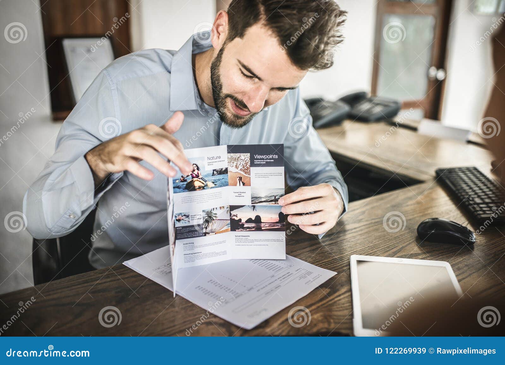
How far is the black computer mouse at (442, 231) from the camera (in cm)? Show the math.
Opposite edges: (416, 229), (475, 237)
True span: about 16.5 cm
Span in the image = sqrt((475 - 416)^2 + (237 - 229)^2) = 60 px
Focal length: about 380 px
Depth = focal length * true span / span in the image = 380 * 16.5 / 60 = 104.5 cm
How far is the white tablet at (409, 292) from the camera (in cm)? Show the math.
Opposite edges: (351, 294), (462, 294)
True span: about 25.2 cm
Span in the image = 462 - 351 = 111 px
Depth = focal length * true span / span in the image = 380 * 25.2 / 111 = 86.3 cm
